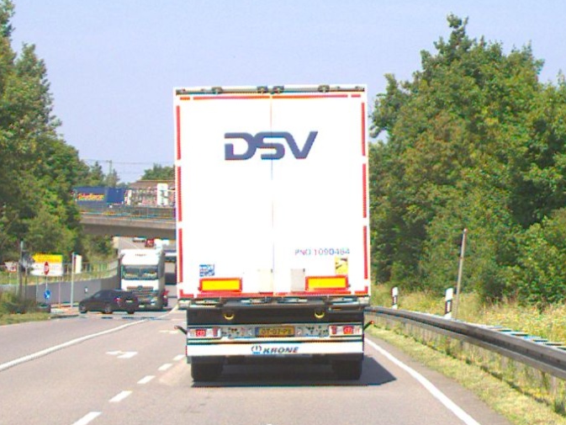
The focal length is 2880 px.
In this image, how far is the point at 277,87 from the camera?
123 feet

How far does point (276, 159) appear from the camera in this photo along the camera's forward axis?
123ft

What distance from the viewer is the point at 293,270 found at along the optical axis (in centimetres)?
3731

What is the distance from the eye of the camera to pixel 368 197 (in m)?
37.3

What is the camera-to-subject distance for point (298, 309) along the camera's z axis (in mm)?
40844

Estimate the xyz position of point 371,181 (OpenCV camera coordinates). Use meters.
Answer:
(1.14, -0.40, 37.34)

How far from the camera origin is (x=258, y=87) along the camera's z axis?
37.4 m

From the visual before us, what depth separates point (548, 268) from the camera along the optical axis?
231 ft

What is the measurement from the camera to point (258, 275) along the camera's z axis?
37339 mm

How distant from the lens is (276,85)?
123 ft

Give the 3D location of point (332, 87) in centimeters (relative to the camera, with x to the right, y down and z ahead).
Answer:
(64, -160, 3740)
